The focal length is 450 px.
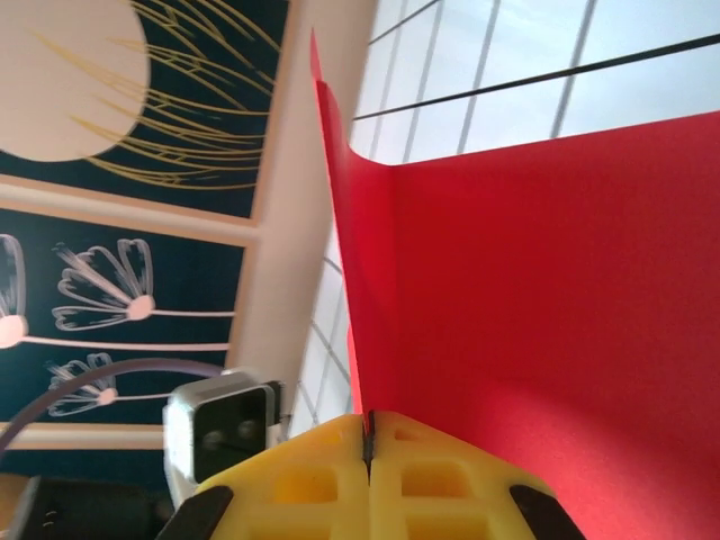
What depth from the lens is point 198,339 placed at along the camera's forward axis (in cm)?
68.0

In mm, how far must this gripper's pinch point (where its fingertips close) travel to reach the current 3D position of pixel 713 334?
144

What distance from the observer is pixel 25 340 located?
608 mm

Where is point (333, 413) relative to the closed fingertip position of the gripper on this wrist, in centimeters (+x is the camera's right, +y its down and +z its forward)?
(-3.4, 13.4, 44.6)

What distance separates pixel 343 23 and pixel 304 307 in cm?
42.2

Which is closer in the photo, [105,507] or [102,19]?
[105,507]

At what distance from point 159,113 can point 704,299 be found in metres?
0.630

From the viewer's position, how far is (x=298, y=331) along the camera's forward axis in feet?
2.343

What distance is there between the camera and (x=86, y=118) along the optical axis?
0.573 meters

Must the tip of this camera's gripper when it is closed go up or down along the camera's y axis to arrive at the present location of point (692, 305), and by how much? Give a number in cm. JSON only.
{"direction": "up", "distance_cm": 2.3}

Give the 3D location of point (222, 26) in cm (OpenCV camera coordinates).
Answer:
(-18.4, -33.3, 59.1)

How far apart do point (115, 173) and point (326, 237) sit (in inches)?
12.01

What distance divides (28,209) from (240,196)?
27.1 centimetres

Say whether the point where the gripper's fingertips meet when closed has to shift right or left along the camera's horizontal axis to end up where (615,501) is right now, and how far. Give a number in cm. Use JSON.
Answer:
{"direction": "right", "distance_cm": 9.7}

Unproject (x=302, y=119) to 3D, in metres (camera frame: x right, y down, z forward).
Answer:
(-0.083, -0.224, 0.642)

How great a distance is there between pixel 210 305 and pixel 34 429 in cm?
30.7

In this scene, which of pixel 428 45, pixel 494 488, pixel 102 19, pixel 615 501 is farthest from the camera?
pixel 102 19

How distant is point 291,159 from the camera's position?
65.0cm

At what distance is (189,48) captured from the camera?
0.587 m

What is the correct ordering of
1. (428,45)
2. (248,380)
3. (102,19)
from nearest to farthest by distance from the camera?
(248,380) → (428,45) → (102,19)

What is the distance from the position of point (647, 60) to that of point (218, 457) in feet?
0.911

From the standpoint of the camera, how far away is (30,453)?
0.646 meters

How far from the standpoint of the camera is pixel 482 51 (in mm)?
340

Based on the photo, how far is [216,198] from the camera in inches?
25.19

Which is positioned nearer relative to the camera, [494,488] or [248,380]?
[494,488]

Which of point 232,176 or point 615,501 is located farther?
point 232,176

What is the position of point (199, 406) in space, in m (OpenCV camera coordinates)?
(-0.073, 0.060, 0.202)
